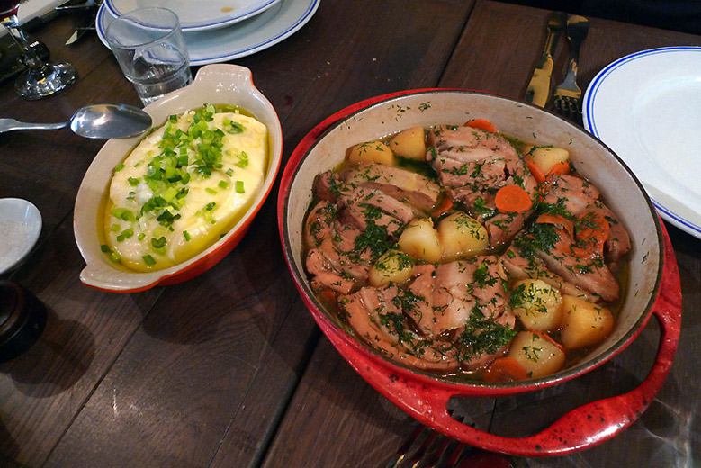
The longest side of the mashed potato at 183,188 is approximately 6 inches.
From the image, the width of the mashed potato at 183,188 is estimated at 4 inches.
The small white bowl at 118,149 has a width of 5 inches.
The mashed potato at 183,188 has a depth from the camera of 18 inches.
The drinking glass at 150,51 is roughly 3 inches across.
